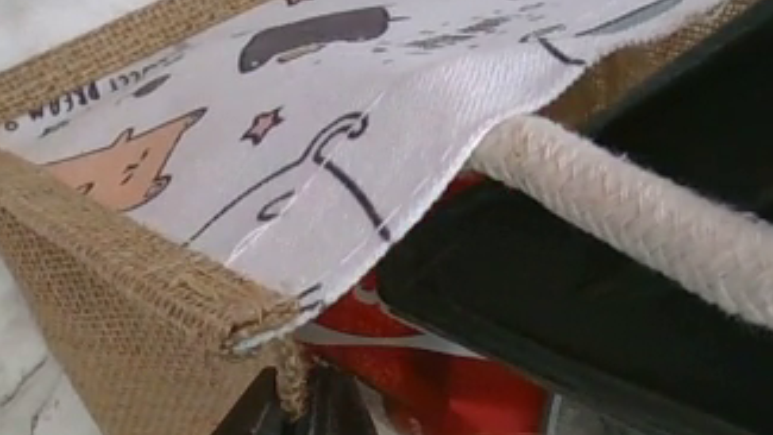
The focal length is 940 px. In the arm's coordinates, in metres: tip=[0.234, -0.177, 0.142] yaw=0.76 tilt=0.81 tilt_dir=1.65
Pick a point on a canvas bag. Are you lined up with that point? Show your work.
Canvas bag: pixel (151, 295)
Spot straight below the gripper: (53, 235)
Error right in the picture ≈ -0.022 m (measured parallel to the ground, though from here the point appears right of the landing spot)
Error up in the picture ≈ 0.019 m (measured parallel to the ground, though from here the point appears below the landing spot)
Picture right, in the arm's axes = (cos(yaw), sin(yaw)) = (cos(0.76), sin(0.76)) = (0.725, 0.689)
Picture up, in the arm's axes = (-sin(yaw), cos(yaw)) = (-0.689, 0.725)
Move = error right * picture right + error up * picture up = -0.022 * (0.725, 0.689) + 0.019 * (-0.689, 0.725) = (-0.029, -0.001) m
Target = tip + move = (0.234, -0.177) + (-0.029, -0.001) = (0.205, -0.178) m
Distance to move = sqrt((-0.029)^2 + (-0.001)^2) = 0.029 m
Lined up (within 0.02 m)? 0.029 >= 0.02, so no
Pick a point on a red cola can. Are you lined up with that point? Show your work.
Red cola can: pixel (462, 405)
Spot straight below the gripper: (53, 235)
Error right in the picture ≈ 0.022 m
Error up in the picture ≈ -0.003 m
Picture right, in the arm's axes = (cos(yaw), sin(yaw)) = (cos(0.76), sin(0.76)) = (0.725, 0.689)
Picture up, in the arm's axes = (-sin(yaw), cos(yaw)) = (-0.689, 0.725)
Move = error right * picture right + error up * picture up = 0.022 * (0.725, 0.689) + (-0.003) * (-0.689, 0.725) = (0.018, 0.013) m
Target = tip + move = (0.234, -0.177) + (0.018, 0.013) = (0.252, -0.164) m
Distance to move = sqrt(0.018^2 + 0.013^2) = 0.022 m
Lined up (within 0.02 m)? 0.022 >= 0.02, so no
